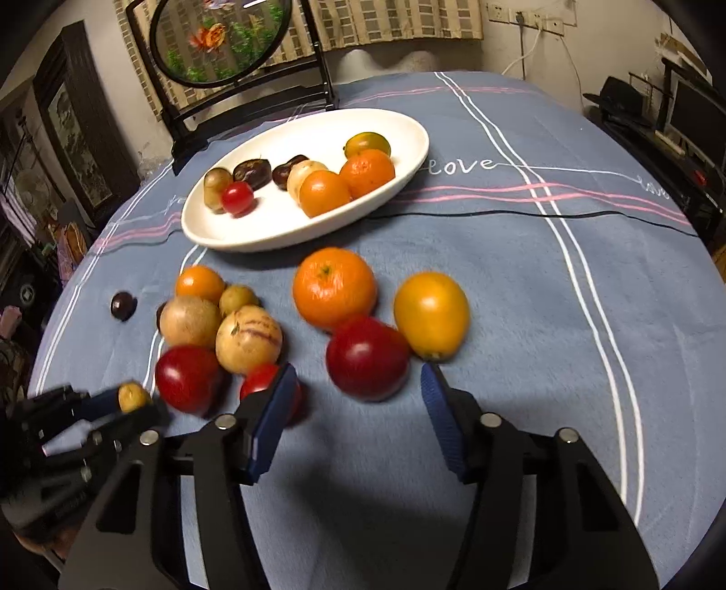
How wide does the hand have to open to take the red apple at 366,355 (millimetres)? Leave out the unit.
36
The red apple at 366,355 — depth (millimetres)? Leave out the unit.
109
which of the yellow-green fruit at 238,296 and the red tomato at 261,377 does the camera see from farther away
yellow-green fruit
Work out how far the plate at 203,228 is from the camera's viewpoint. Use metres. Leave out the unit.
0.231
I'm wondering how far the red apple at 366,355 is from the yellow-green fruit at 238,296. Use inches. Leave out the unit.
3.8
